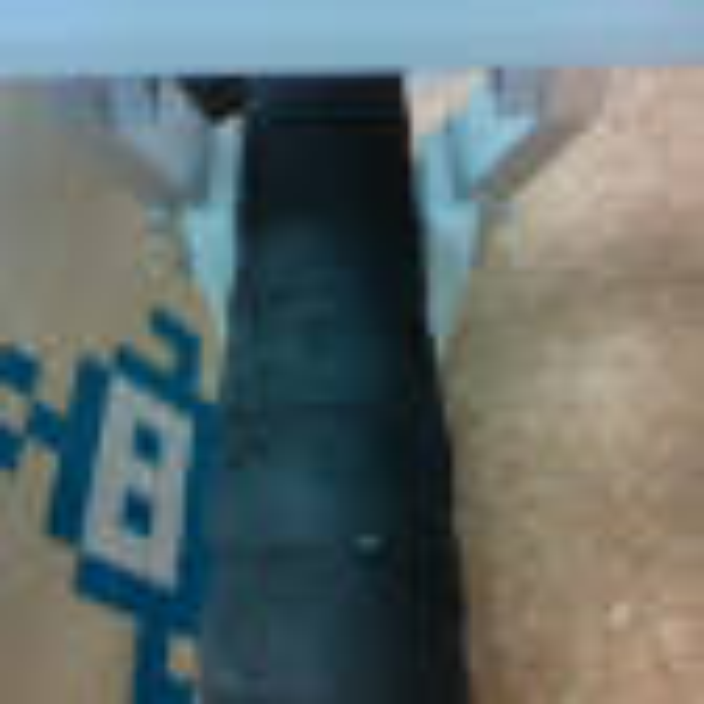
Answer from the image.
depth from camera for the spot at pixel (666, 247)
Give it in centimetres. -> 27.3 centimetres
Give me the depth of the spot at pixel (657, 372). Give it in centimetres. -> 25.1 centimetres
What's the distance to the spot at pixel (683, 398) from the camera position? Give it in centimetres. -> 24.4 centimetres
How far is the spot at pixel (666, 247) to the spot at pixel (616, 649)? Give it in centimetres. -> 12.3 centimetres
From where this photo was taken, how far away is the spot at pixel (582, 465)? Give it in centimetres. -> 24.8 centimetres
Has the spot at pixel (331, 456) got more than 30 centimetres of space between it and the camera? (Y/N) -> N
